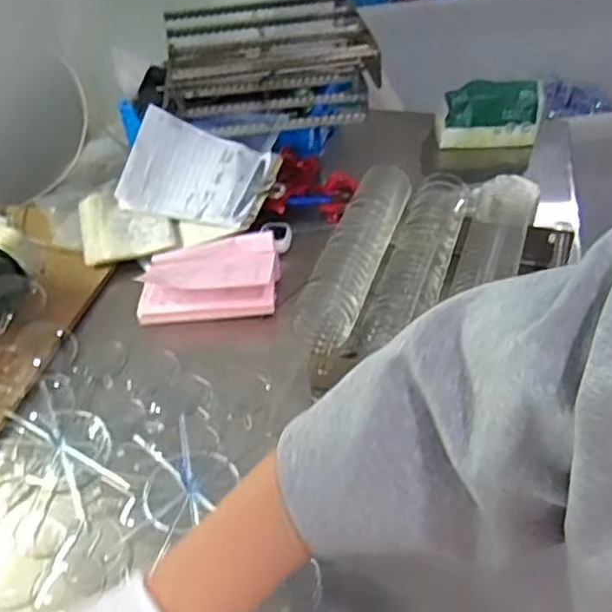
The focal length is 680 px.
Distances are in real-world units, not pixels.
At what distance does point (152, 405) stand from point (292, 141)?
52.9cm

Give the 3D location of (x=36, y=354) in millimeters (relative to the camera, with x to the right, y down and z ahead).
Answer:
(-321, 59, 817)

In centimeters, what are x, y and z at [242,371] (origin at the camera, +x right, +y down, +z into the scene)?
(-7.4, 7.9, 80.6)

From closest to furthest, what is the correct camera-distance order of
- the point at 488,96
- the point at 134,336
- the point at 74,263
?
the point at 134,336
the point at 74,263
the point at 488,96

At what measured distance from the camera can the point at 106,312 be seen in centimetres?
91.7

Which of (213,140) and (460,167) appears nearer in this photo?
(213,140)

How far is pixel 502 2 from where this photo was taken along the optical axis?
210.6cm

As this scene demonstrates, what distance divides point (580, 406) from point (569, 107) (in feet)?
6.649

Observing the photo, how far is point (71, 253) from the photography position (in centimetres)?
99.2

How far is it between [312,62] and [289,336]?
469 millimetres

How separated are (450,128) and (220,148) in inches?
15.47

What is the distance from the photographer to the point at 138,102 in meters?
1.157

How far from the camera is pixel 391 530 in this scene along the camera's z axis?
366mm

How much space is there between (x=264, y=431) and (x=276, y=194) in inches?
16.57

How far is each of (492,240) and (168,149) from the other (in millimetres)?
486

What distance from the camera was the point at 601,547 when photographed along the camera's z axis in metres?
0.298

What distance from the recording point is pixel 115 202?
1.063 meters

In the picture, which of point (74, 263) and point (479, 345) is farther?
point (74, 263)

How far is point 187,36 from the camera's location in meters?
1.105

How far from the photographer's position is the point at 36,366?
2.693 feet

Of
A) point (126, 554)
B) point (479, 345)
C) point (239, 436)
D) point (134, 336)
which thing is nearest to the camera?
point (479, 345)

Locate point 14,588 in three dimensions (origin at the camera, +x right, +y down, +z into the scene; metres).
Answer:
(-0.274, 0.267, 0.634)

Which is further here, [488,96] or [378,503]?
[488,96]
